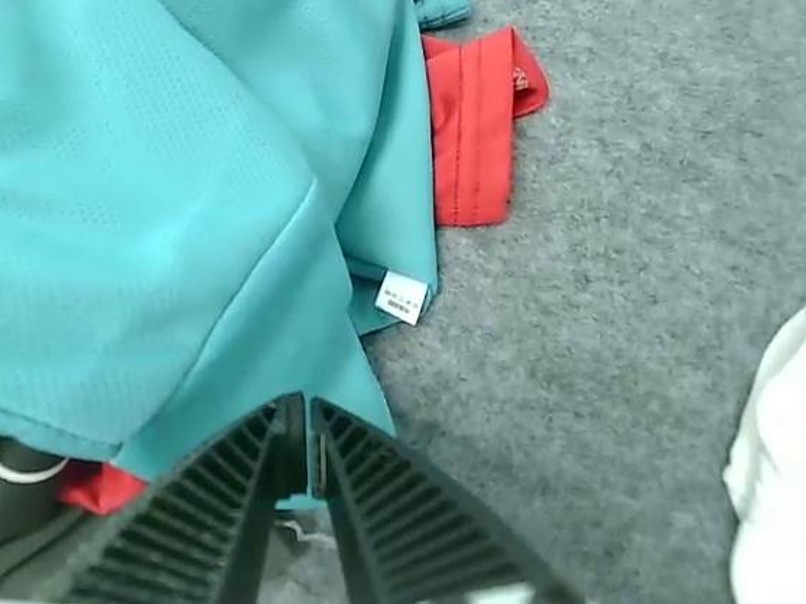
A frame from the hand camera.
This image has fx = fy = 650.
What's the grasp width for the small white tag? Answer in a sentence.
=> From the image, the width of the small white tag is estimated at 13 millimeters.
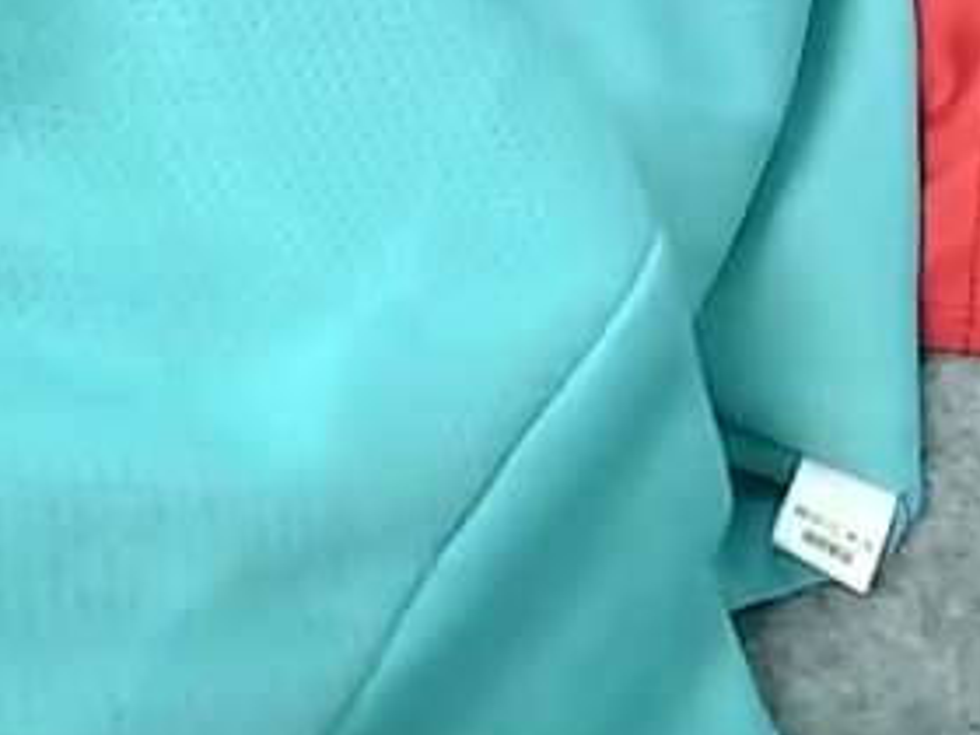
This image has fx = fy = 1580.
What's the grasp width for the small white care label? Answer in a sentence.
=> From the image, the width of the small white care label is estimated at 13 millimeters.
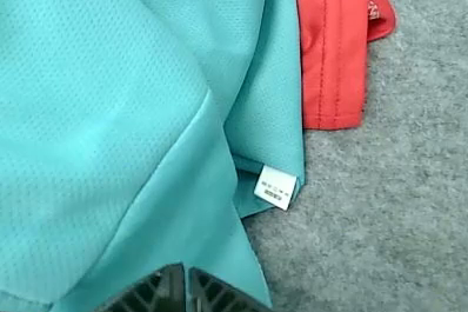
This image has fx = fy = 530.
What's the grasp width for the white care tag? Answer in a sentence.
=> From the image, the width of the white care tag is estimated at 13 millimeters.
